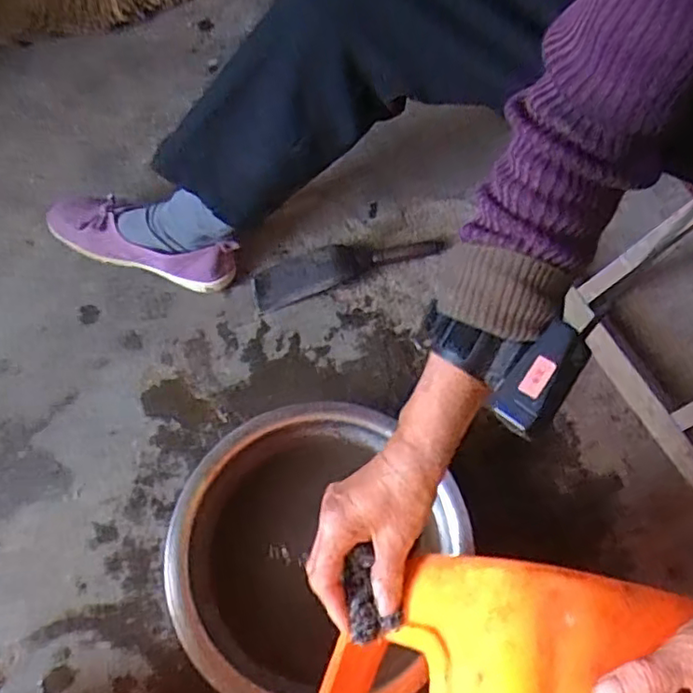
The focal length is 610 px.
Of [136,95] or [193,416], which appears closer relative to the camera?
[193,416]

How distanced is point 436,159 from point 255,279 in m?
0.29

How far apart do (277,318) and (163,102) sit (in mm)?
361

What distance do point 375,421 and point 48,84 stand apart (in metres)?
0.65

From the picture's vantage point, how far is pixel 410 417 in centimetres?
38.8

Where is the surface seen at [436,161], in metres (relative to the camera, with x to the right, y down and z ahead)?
(0.120, -0.245, 0.802)

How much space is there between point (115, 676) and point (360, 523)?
0.41 metres

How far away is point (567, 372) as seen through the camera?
35.9 cm

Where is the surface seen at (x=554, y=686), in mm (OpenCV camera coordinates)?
(104, 169, 303)

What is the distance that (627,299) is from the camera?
76.9 centimetres

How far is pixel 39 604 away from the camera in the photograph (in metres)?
0.65

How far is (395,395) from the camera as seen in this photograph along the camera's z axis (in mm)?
718

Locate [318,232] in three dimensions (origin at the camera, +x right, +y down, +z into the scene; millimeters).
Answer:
(-37, -150, 799)

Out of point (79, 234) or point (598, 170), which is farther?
point (79, 234)

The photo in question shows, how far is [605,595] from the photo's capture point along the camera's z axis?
1.091 feet

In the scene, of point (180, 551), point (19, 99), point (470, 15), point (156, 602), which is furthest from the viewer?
point (19, 99)

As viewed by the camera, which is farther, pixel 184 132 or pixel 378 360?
pixel 378 360

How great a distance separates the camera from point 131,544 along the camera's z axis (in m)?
0.67

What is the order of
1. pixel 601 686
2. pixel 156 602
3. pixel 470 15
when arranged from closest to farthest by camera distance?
1. pixel 601 686
2. pixel 470 15
3. pixel 156 602

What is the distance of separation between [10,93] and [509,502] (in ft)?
2.73

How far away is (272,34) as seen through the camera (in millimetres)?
481

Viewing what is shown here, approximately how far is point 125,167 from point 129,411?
1.200ft

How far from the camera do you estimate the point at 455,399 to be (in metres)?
0.38
